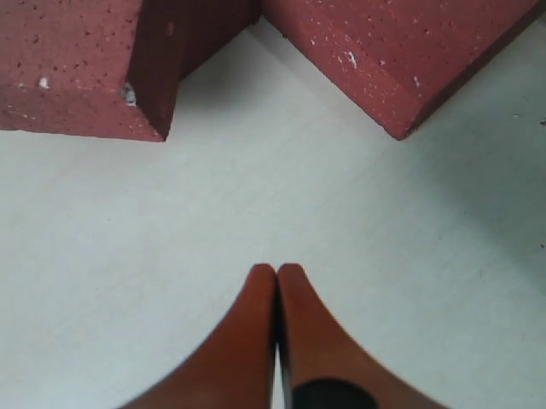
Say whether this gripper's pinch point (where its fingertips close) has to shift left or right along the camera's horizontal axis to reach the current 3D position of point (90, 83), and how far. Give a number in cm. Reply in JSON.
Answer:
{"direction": "left", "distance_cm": 6.8}

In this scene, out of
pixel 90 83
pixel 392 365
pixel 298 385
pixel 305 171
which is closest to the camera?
pixel 298 385

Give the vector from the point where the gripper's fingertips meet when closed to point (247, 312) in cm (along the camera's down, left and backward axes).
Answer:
(-0.5, 0.7, 3.1)

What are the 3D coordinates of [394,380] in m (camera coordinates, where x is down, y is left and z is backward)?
(0.030, -0.019, -0.065)

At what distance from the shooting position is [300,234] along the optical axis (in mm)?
234

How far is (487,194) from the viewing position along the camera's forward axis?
0.768 feet

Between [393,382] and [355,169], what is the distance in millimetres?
185

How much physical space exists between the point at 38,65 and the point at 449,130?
0.686 feet

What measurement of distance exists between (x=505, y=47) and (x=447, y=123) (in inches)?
2.27

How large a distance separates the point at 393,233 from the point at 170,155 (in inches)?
5.39

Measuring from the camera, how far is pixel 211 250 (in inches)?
9.27

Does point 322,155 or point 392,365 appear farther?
point 322,155

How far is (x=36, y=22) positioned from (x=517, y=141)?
24.6 centimetres

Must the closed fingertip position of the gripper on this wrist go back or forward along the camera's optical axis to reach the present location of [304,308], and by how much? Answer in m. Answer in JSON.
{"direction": "back", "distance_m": 0.030}

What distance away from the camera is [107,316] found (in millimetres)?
229

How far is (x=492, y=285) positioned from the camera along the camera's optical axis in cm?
22.1

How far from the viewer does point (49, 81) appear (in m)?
0.156

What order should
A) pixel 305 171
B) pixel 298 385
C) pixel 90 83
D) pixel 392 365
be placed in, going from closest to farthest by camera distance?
pixel 298 385 → pixel 90 83 → pixel 392 365 → pixel 305 171

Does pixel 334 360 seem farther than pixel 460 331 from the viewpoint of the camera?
No

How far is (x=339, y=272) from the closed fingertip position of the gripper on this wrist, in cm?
11.5

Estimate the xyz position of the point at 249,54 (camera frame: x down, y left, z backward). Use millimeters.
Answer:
(-83, 14, -267)

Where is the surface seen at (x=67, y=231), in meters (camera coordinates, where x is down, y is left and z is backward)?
(0.026, 0.117, -0.244)

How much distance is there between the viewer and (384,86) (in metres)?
0.214

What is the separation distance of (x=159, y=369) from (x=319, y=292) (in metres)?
0.093

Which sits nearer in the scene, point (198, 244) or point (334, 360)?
point (334, 360)

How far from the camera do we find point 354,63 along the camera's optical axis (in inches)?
8.76

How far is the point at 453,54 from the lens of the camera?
0.201 m
